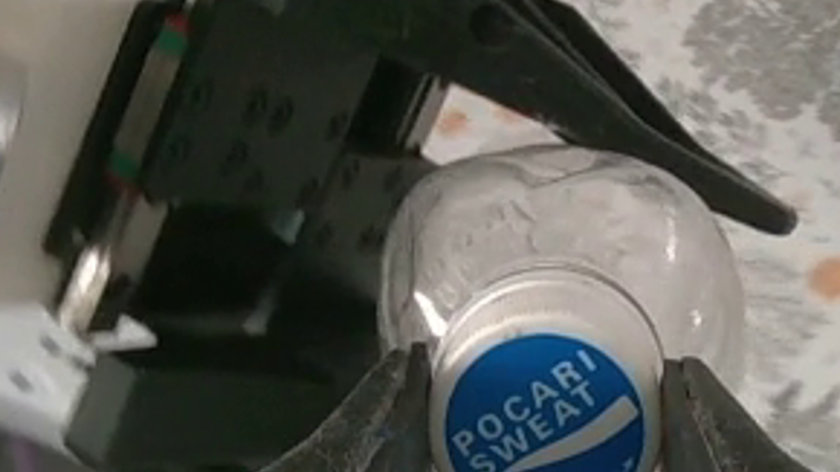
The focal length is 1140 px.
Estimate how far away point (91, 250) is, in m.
0.20
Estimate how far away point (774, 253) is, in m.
0.53
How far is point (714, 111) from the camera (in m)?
0.60
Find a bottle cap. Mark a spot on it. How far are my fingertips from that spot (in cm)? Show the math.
Where the fingertips would meet: at (551, 376), depth ≈ 14.9 cm
Bottle cap: at (548, 363), depth ≈ 13.9 cm
Ahead = object depth - fingertip depth = 13.9 - 14.9 = -1.0 cm
Right of the fingertips ≈ 0.0 cm
Down from the fingertips ≈ -0.3 cm
Total distance = √(ahead² + right² + down²) = √((-1.0)² + 0.0² + (-0.3)²) = 1.0 cm
